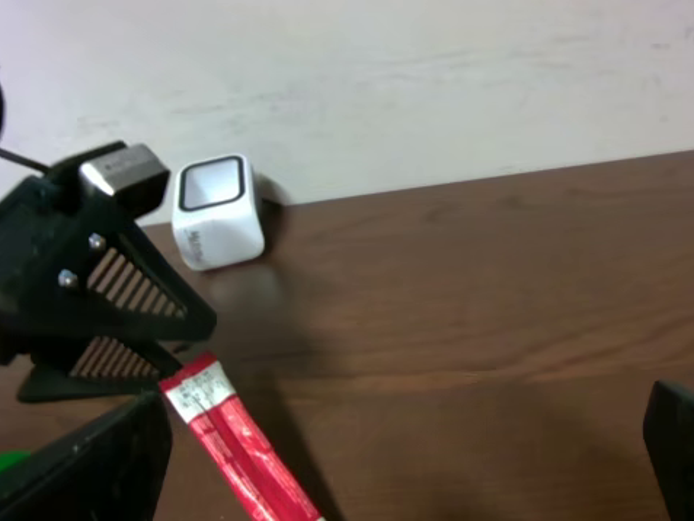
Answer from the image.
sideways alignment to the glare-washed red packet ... Left by 0.106 metres
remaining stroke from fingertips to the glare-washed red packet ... 0.126 metres
